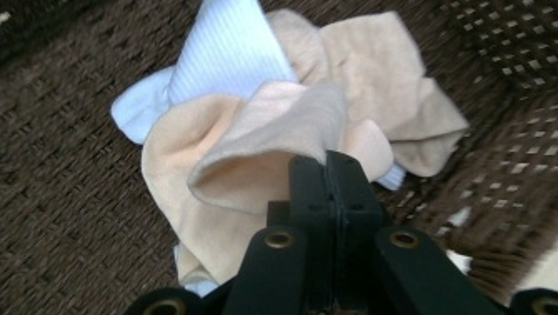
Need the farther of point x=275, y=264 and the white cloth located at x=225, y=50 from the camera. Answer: Probably the white cloth located at x=225, y=50.
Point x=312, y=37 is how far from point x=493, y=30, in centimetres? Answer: 13 centimetres or so.
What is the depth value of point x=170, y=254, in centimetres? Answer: Maybe 22 centimetres.
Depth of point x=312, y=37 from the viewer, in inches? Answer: Roughly 8 inches from the viewpoint.
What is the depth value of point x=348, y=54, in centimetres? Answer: It's roughly 23 centimetres from the lens.
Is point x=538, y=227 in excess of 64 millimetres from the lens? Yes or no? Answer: Yes.
